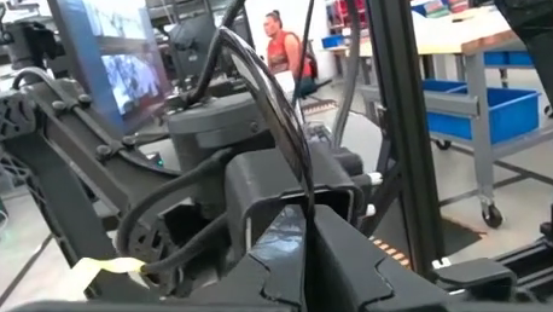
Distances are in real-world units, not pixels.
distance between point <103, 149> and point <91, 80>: 47.4 centimeters.
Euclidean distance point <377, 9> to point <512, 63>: 314.2 centimeters.
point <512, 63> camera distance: 297.7 centimeters.
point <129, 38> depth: 102.9 centimeters.
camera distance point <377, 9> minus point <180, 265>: 14.9 centimeters.
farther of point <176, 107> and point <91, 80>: Point <91, 80>.
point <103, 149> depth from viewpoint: 29.9 centimeters.
